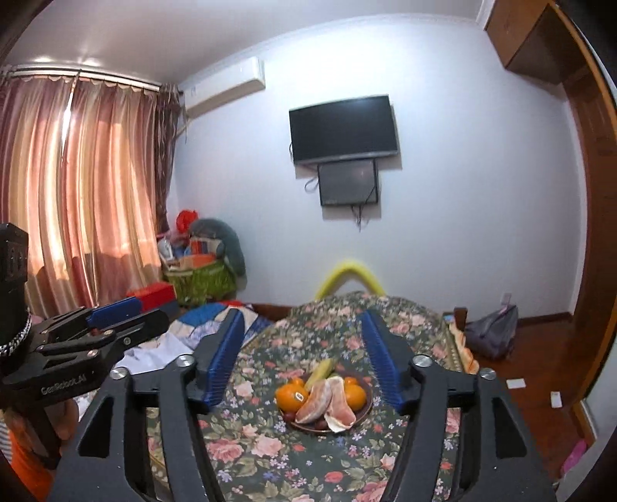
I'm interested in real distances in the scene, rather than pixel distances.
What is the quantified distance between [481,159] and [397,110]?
2.195ft

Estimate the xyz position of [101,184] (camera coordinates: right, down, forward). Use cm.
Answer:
(-157.4, -56.8, 133.1)

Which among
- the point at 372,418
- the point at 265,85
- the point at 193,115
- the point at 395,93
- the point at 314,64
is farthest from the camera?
the point at 193,115

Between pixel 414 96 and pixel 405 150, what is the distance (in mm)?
426

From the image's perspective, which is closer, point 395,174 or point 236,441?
point 236,441

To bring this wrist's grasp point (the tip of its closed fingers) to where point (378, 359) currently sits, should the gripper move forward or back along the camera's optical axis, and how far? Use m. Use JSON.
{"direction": "back", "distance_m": 0.045}

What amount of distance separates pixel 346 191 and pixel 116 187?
5.939ft

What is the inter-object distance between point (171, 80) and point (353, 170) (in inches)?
82.20

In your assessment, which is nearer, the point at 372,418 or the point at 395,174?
the point at 372,418

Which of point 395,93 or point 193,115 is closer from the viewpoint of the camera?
point 395,93

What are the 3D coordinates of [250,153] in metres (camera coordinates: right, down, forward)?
(-0.411, -0.826, 1.770)

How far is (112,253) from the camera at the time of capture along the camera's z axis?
1.457 m

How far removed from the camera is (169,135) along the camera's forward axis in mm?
1868

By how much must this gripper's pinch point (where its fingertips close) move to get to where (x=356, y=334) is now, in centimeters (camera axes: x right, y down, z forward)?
(16.7, 20.1, 55.8)

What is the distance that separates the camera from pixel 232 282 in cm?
198.6

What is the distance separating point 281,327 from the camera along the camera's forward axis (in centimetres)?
86.2

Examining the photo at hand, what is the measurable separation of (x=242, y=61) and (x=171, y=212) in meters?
1.591

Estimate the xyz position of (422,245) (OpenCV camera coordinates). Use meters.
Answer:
(0.816, -0.076, 1.456)

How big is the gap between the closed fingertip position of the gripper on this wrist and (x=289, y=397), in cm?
35.0

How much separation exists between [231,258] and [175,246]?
540 millimetres

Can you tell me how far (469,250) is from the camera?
1.335 meters

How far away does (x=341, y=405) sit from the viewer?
36.4cm

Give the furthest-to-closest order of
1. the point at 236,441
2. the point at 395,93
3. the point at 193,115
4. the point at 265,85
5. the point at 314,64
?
the point at 193,115
the point at 265,85
the point at 314,64
the point at 395,93
the point at 236,441

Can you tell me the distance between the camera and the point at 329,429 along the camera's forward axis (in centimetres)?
34.2

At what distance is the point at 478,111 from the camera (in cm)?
107.3

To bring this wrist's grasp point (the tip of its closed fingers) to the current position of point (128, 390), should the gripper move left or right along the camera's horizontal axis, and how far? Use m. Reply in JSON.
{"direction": "left", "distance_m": 0.056}

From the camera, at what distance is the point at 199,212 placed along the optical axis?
207.7cm
